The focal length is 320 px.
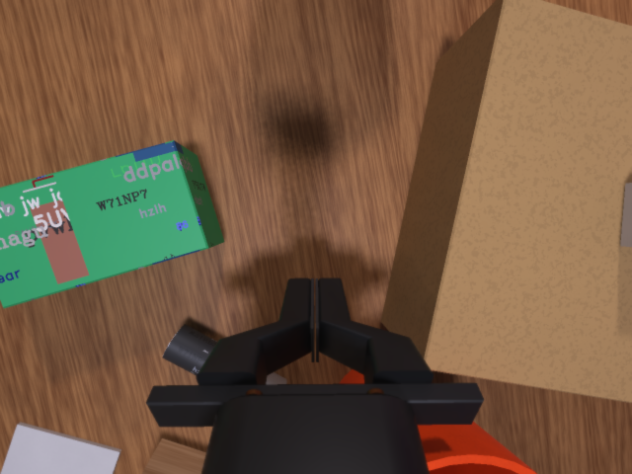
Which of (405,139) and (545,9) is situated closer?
(545,9)

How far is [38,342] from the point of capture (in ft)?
0.621

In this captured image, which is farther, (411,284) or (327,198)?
(327,198)

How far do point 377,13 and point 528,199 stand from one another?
0.141 meters

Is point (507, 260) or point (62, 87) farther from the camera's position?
point (62, 87)

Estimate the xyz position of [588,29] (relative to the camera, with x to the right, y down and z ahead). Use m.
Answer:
(0.116, -0.088, 0.136)

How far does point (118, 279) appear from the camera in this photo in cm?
19.1

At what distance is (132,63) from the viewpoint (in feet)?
0.602

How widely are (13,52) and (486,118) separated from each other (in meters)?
0.249

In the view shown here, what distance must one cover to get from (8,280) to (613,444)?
381 millimetres

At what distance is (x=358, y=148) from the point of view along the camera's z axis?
0.197 metres

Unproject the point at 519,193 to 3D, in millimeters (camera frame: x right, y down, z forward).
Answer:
(88, -19, 139)

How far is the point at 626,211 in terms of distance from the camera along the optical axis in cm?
14.1

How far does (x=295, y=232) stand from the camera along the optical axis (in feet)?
0.648

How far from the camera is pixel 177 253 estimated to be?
0.505 ft

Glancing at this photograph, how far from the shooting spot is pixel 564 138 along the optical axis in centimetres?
13.9

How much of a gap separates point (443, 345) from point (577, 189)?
0.295 ft

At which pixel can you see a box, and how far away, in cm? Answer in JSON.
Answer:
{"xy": [522, 205], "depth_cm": 13.9}
